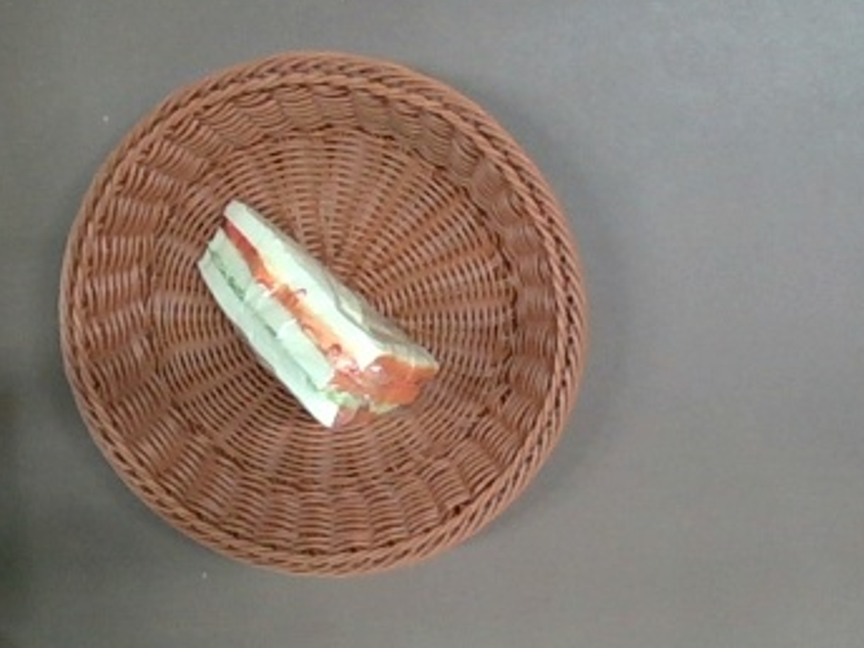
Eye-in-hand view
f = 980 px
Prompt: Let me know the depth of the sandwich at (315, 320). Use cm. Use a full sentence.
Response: Seen from the camera, the sandwich at (315, 320) lies at a depth of 49.0 cm.

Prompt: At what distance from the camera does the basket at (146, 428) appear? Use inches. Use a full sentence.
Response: Measured from the camera, the basket at (146, 428) is 22.6 in away.

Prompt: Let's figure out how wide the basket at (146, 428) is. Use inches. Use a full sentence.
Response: The real width of the basket at (146, 428) is roughly 11.4 in.

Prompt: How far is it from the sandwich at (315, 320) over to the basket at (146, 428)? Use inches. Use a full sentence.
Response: The segment joining the sandwich at (315, 320) and the basket at (146, 428) has a length of 5.9 in.

